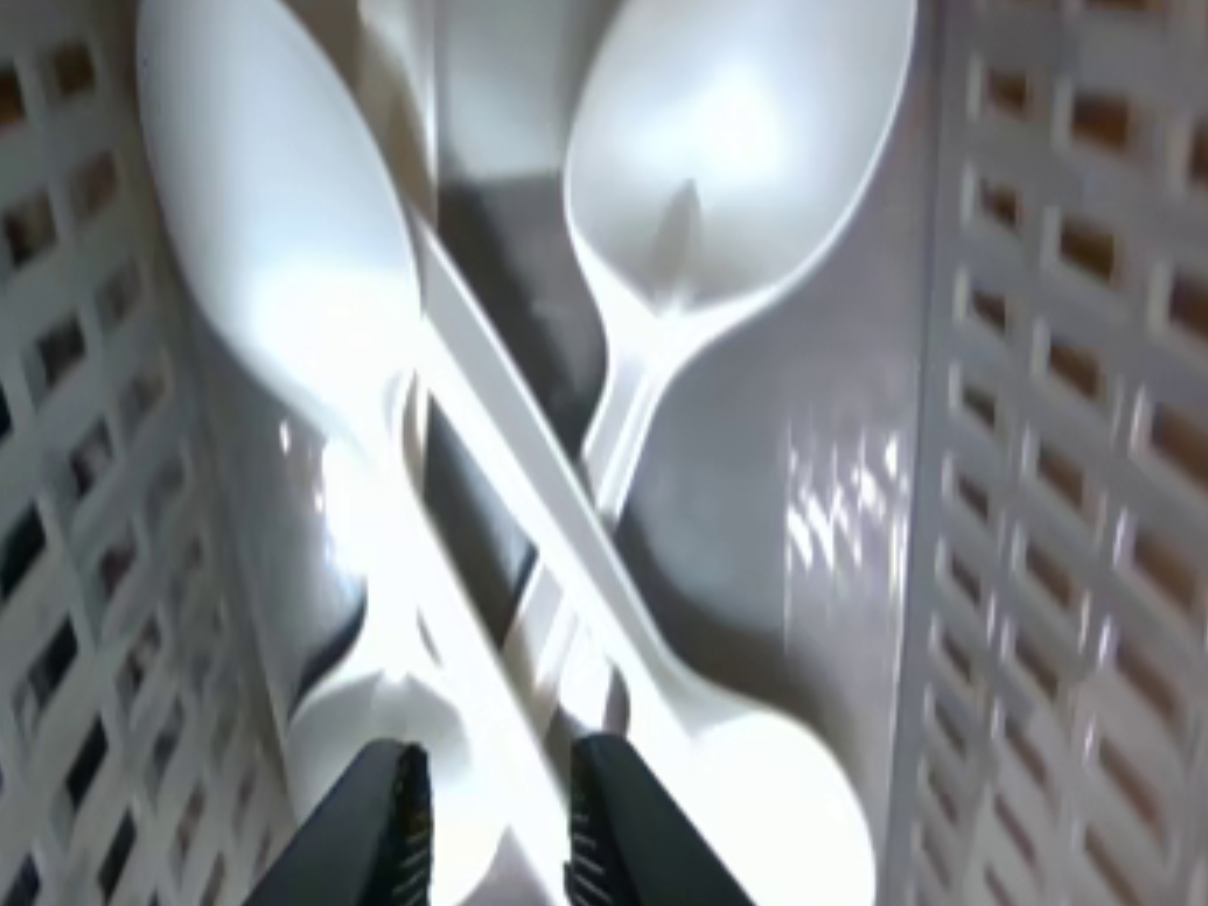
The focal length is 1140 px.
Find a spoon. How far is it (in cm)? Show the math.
Pixel: (744, 85)
Opposite edges: (580, 114), (847, 220)
Size in pixels = √((847 − 580)² + (220 − 114)²) = 287 px
Real size ≈ 3.7 cm
Distance = focal length × real size ÷ size in pixels = 1140 × 3.7 ÷ 287 = 14.7 cm
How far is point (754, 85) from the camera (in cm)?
14.1
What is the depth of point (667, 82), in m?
0.141
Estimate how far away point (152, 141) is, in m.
0.144
